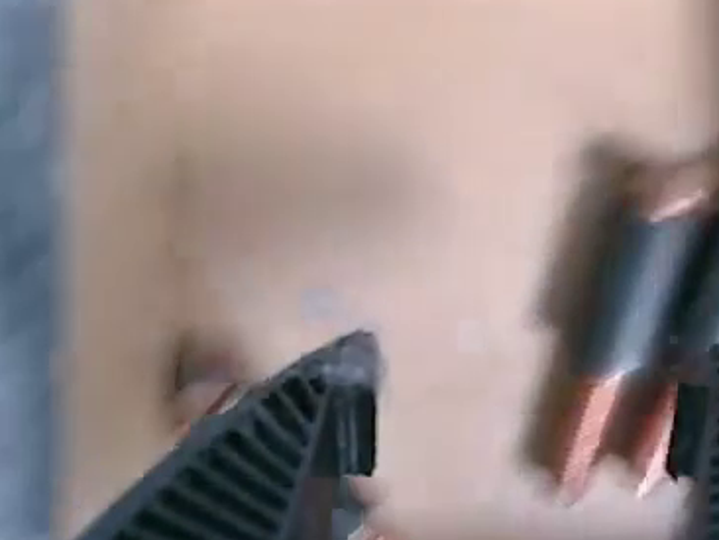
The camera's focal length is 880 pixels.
1. Compute the depth of the cardboard box at (116, 116) in camera coordinates.
16.1 centimetres.
2. i need the depth for the point at (185, 71)
19.8 centimetres.
3. depth of the point at (513, 114)
19.4 centimetres.
4. Can you estimate how far the point at (545, 448) is from the point at (568, 52)?
8.8 centimetres.
5. distance from camera to the point at (545, 448)?
19.0 centimetres.
